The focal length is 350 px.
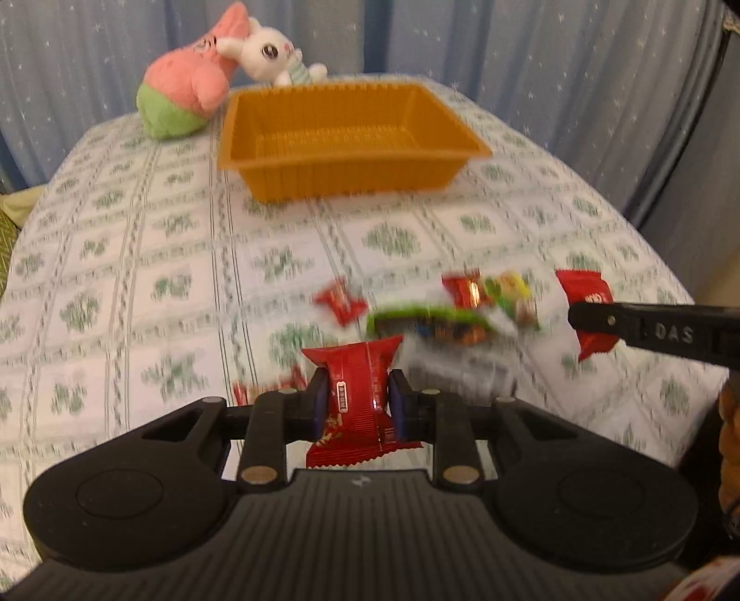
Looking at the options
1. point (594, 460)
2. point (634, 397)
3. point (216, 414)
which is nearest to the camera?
point (594, 460)

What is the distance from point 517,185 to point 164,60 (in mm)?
529

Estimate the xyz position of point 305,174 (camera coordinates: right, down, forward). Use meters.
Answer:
(-0.051, -0.108, 0.301)

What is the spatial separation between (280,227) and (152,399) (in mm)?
190

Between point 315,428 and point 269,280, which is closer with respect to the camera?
point 315,428

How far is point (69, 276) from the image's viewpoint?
0.257m

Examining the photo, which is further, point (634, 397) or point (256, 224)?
point (256, 224)

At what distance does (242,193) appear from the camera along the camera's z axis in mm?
344

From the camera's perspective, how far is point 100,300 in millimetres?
245

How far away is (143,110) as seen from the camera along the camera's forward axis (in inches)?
14.98

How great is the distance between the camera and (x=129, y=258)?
10.96 inches

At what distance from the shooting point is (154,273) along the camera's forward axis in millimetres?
269

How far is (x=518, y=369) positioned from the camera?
23.6cm

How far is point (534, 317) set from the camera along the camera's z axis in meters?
0.253

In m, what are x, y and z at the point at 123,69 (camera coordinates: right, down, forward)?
(-0.594, -0.560, 0.571)

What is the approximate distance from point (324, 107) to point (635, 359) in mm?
469

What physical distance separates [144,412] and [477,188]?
1.318 feet

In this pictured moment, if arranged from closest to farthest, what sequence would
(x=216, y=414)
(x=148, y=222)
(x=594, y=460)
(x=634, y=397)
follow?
(x=594, y=460)
(x=216, y=414)
(x=634, y=397)
(x=148, y=222)

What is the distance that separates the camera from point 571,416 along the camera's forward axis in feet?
0.688

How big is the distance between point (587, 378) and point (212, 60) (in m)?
0.597

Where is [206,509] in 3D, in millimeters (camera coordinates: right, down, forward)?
(-27, 38, 47)

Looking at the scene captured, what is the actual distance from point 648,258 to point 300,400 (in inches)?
18.25

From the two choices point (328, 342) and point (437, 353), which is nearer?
point (437, 353)
